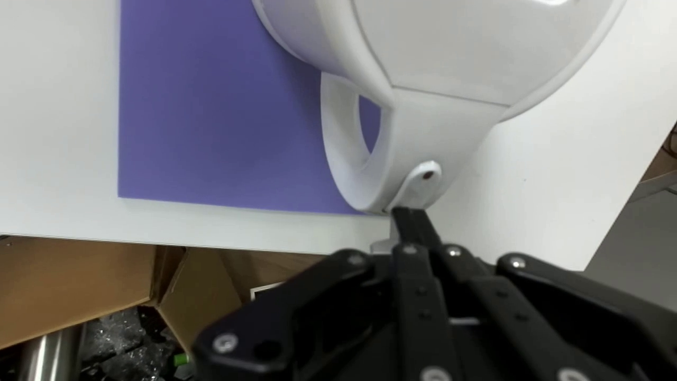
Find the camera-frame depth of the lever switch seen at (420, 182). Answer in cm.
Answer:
15.6 centimetres
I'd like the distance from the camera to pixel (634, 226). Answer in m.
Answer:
1.397 metres
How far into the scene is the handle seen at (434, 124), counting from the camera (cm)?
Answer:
13.9 centimetres
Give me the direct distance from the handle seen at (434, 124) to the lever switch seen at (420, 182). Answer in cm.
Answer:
2.7 centimetres
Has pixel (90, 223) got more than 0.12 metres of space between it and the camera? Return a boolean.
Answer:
true
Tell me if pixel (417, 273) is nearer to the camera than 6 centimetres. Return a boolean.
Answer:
false
